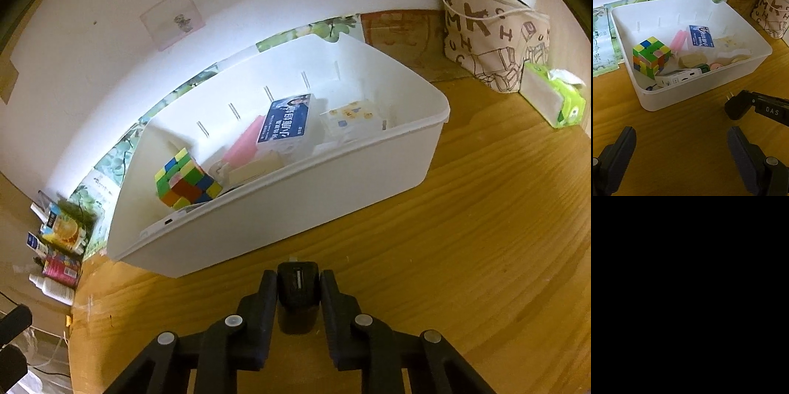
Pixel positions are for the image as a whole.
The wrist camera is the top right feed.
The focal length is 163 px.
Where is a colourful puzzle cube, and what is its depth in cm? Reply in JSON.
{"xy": [650, 57], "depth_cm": 29.4}
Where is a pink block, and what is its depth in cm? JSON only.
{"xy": [679, 39], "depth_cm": 38.0}
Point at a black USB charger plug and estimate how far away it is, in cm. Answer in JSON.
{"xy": [737, 107], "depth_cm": 27.8}
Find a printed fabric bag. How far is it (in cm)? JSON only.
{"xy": [778, 15], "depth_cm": 45.3}
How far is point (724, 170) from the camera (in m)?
0.25
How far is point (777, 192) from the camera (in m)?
0.05
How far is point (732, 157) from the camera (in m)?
0.27
